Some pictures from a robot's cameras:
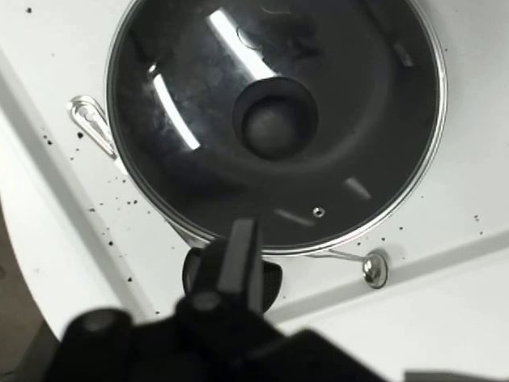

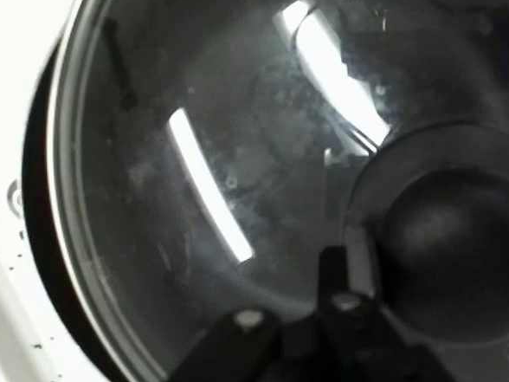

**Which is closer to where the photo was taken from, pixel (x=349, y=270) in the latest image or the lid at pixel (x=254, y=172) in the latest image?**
Pixel (x=349, y=270) in the latest image

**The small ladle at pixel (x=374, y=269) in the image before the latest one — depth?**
0.618 m

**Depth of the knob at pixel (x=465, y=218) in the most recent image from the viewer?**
0.151 m

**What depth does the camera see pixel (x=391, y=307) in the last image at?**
0.157 m

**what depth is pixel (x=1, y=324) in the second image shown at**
0.456 m

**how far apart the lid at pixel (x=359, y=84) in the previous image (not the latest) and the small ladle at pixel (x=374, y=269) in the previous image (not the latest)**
0.212 m

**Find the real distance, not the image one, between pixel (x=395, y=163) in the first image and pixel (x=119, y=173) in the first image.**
0.279 m

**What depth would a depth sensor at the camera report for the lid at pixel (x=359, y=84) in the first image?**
0.503 m

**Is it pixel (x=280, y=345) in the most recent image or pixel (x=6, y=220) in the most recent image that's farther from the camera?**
Pixel (x=6, y=220) in the most recent image

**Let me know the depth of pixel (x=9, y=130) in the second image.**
0.419 m

